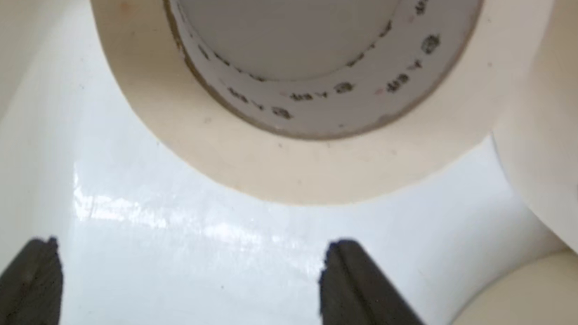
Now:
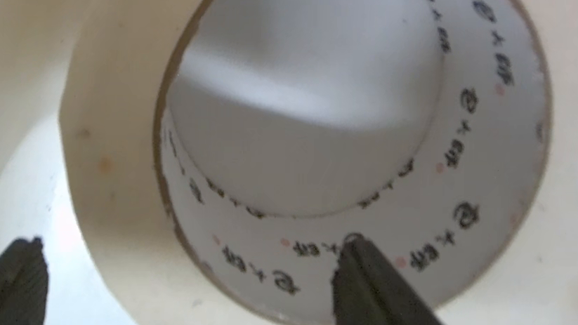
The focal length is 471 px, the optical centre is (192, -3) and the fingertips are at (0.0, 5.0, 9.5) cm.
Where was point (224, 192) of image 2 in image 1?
[229, 62]
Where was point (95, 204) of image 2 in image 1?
[119, 41]
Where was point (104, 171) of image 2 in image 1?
[125, 12]
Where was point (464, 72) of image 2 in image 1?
out of view
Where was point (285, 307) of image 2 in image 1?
[281, 123]
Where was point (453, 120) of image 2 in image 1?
out of view
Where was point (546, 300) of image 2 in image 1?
[498, 99]
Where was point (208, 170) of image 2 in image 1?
[213, 44]
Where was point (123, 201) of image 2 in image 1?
[141, 38]
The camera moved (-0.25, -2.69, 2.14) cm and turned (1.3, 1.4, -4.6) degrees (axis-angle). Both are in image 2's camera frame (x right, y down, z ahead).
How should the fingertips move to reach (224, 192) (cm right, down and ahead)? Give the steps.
In image 1: (229, 62)
Lens distortion: small
With the camera's turn undone = (229, 62) rotated by (-1.3, -1.4, 4.6) degrees = (212, 75)
Shift in y = 75 − 192 = -117 px
Pixels from centre = 75 − (-3) = 78 px
Depth = (focal length × move down − pixels from centre × move ahead) / shift = (471 × (-2.69) − 78 × 2.14) / (-117) = (-1266.99 − 166.92) / (-117) = -1433.91 / (-117) = 12.3 cm
Right of the camera ≈ 0.8 cm
Down from the camera ≈ 4.8 cm
Offset = (right, down, depth) − fingertips = (0.8, 4.8, 12.3) − (0.0, 5.0, 9.5) = (0.8, -0.2, 2.8) cm
Would closing now pinch that exact spot? no
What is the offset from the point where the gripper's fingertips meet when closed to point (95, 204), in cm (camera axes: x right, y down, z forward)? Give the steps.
In image 1: (119, 41)
Lens distortion: small
With the camera's turn undone = (119, 41) rotated by (-1.3, -1.4, 4.6) degrees = (103, 45)
Shift in y = 45 − 204 = -159 px
Pixels from centre = 45 − (-3) = 48 px
Depth = (focal length × move down − pixels from centre × move ahead) / shift = (471 × (-2.69) − 48 × 2.14) / (-159) = (-1266.99 − 102.72) / (-159) = -1369.71 / (-159) = 8.6 cm
Right of the camera ≈ -1.8 cm
Down from the camera ≈ 3.6 cm
Offset = (right, down, depth) − fingertips = (-1.8, 3.6, 8.6) − (0.0, 5.0, 9.5) = (-1.8, -1.4, -0.9) cm
Would closing now pinch that exact spot? maybe
